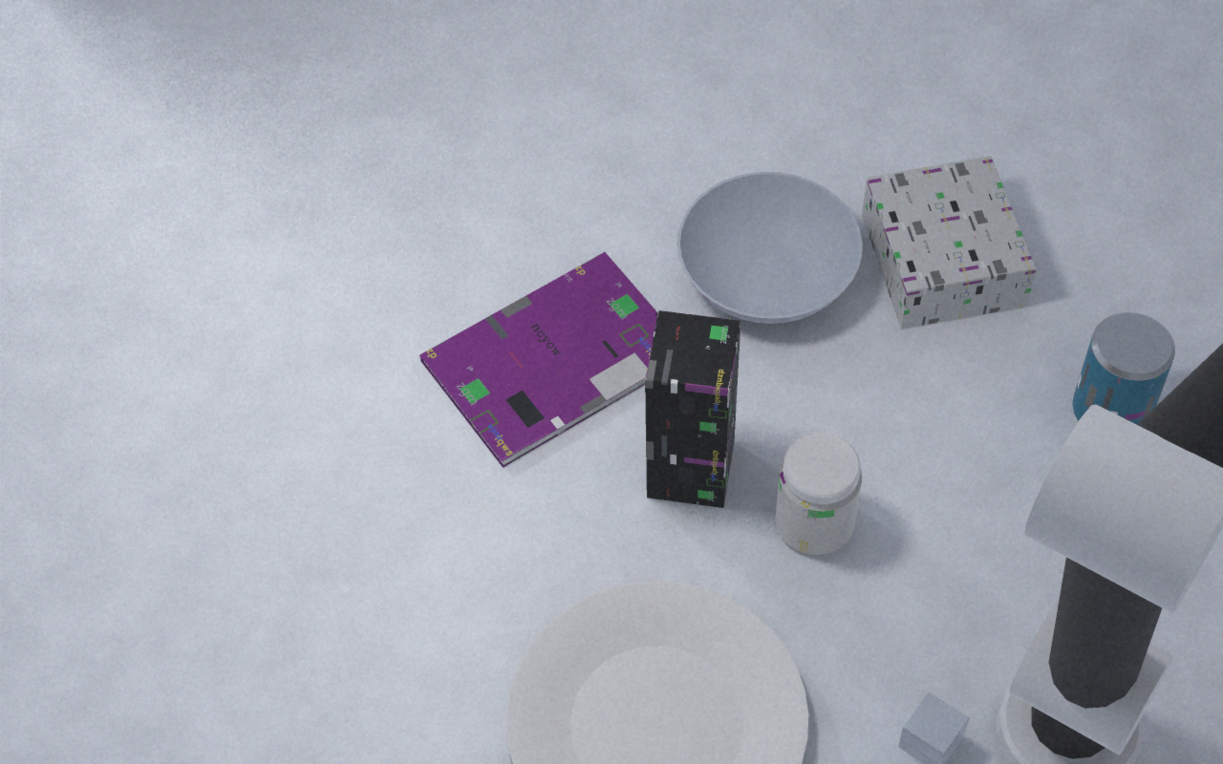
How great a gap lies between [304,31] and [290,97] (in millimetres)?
95

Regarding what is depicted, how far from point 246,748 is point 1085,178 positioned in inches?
39.62

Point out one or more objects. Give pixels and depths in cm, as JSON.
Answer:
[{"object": "block", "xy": [933, 731], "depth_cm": 166.8}]

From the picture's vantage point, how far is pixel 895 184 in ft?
6.442

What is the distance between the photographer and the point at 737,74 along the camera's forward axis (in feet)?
6.995

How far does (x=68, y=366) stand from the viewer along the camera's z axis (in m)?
1.941

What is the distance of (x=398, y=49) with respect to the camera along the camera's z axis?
2163 mm

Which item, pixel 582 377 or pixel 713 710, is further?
pixel 582 377

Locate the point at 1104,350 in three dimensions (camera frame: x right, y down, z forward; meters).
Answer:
(0.440, -0.029, 1.792)

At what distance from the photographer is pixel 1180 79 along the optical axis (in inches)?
83.22

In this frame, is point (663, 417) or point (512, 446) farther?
point (512, 446)

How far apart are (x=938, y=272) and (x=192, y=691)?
788 millimetres

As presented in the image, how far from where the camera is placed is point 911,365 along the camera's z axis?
1.920m

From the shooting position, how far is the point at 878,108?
6.893ft

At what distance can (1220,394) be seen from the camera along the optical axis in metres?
1.239

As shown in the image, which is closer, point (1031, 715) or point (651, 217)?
point (1031, 715)

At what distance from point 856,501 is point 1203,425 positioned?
570 mm

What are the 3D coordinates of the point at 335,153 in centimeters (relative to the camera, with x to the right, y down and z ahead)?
(-28.6, -23.8, 208.3)
